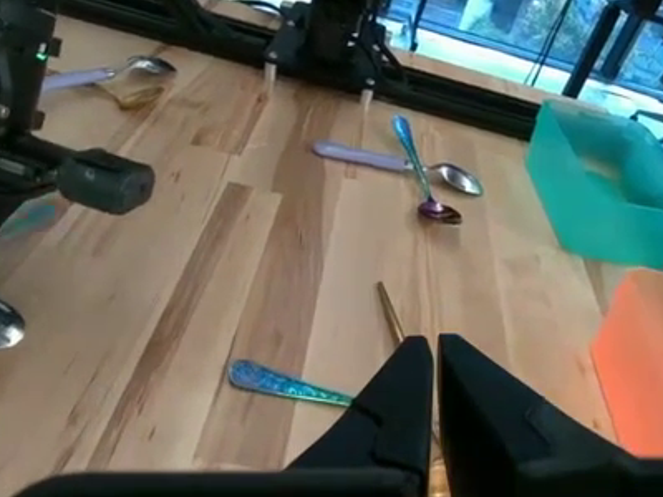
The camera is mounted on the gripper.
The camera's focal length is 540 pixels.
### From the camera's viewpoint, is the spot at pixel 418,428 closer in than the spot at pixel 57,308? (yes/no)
yes

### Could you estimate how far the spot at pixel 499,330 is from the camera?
I'd say 14.7 inches.

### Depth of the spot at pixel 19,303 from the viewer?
About 12.3 inches from the camera.

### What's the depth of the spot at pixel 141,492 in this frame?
The depth is 1.4 inches.

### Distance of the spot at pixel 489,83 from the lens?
Estimated at 27.9 inches.

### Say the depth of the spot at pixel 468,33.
Approximately 134.1 inches.

